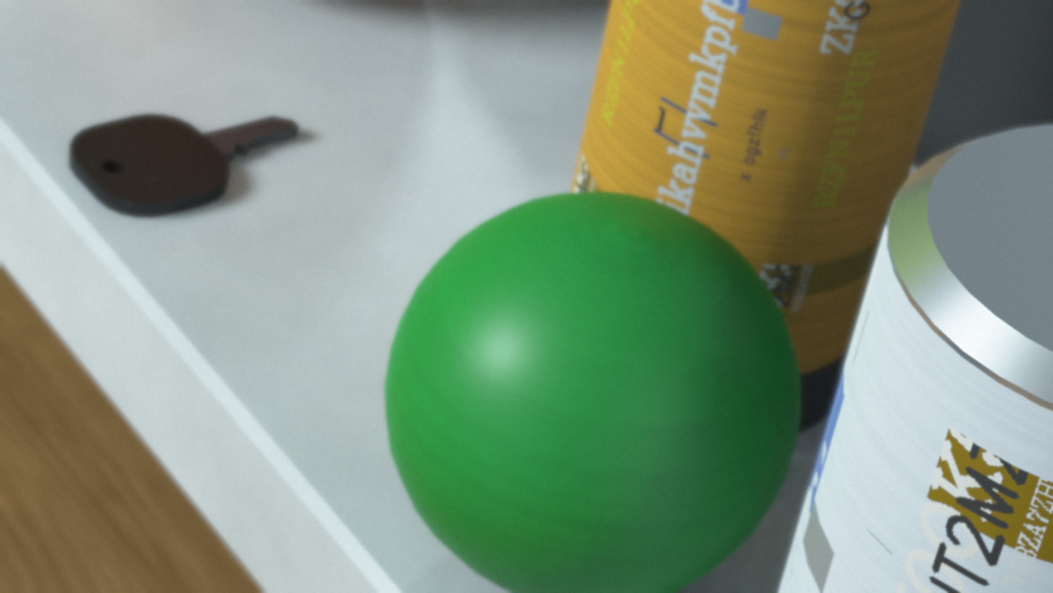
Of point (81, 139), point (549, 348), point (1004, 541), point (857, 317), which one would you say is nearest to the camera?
point (1004, 541)

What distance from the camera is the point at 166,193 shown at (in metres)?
0.568

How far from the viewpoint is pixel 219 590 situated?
1.824 m

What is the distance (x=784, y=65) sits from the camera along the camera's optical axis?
49.4cm

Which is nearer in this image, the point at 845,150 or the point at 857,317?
the point at 845,150

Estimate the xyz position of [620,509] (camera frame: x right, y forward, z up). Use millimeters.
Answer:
(14, 462, -32)

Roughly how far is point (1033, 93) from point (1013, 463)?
226 mm

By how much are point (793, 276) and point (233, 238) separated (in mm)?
110

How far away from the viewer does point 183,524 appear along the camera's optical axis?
6.118 feet

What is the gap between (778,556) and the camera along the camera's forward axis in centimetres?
51.9

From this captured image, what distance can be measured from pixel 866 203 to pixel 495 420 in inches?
3.58

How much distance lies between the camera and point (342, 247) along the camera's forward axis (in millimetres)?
570

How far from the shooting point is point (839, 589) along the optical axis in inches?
15.91

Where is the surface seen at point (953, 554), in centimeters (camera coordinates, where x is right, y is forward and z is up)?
(5.4, 38.5, -3.2)

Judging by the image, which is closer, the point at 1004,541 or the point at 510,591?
the point at 1004,541

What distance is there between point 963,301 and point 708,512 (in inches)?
3.99

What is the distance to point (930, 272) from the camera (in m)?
0.380
